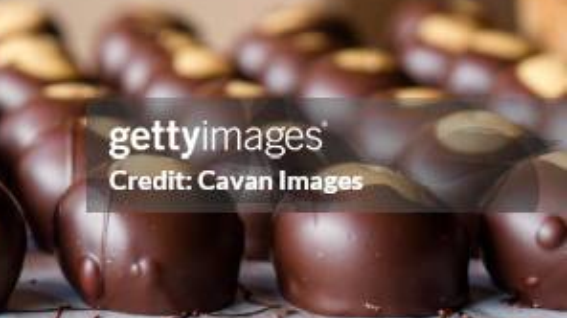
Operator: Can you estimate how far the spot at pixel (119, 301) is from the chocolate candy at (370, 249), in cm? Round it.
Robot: About 4 cm.
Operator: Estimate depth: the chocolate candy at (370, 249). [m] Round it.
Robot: About 0.36 m.
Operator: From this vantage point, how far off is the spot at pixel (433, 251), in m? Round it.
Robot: About 0.37 m.
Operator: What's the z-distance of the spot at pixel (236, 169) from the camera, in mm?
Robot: About 399 mm.
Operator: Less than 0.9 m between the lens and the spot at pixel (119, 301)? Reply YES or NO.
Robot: YES.
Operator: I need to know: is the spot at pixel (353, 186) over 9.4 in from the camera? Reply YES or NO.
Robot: YES.
